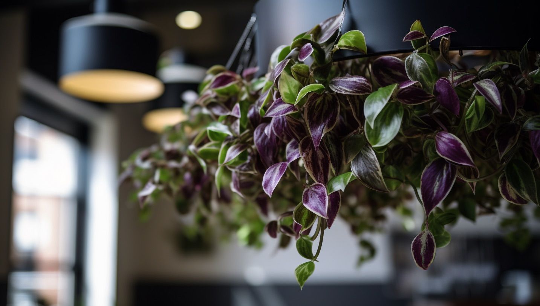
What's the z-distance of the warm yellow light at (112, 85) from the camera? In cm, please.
Somewhere near 241.8 cm.

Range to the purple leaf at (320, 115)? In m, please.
Around 0.732 m.

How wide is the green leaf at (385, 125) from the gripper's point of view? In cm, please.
About 3.1 cm.

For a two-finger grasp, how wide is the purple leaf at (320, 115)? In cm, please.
Approximately 3.3 cm.

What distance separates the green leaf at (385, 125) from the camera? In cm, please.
Estimated at 69.9 cm.

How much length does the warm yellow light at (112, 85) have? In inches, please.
About 13.0 in, I think.

